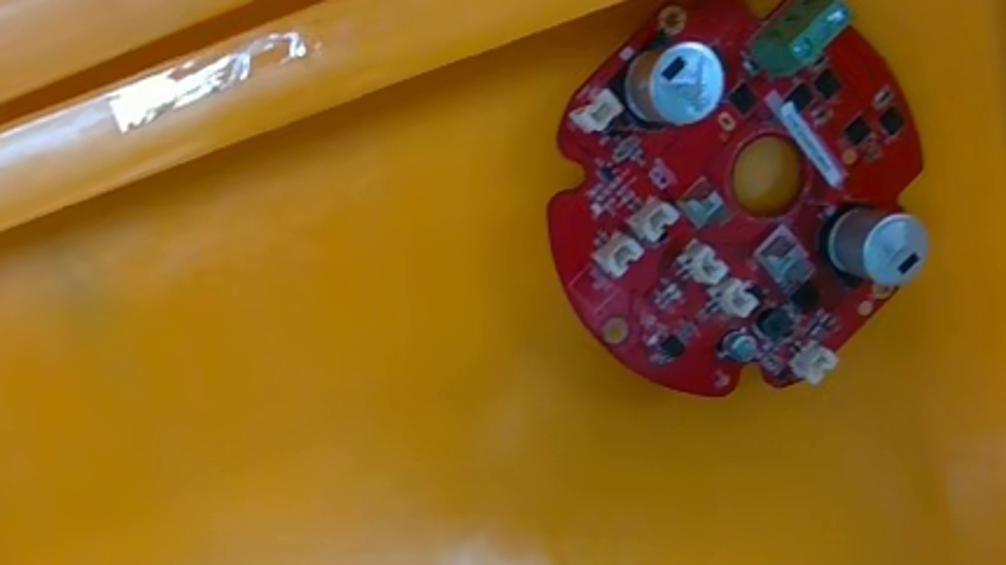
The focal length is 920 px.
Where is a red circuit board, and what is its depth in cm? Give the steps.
Location: (659, 321)
Edge pixels: (681, 391), (758, 73)
Span in the image = √((758 - 681)² + (391 - 73)²) = 327 px
True span ≈ 7.4 cm
Distance = focal length × true span / span in the image = 920 × 7.4 / 327 = 20.8 cm
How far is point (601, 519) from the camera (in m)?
0.248
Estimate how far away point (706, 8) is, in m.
0.198
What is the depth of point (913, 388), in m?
0.240
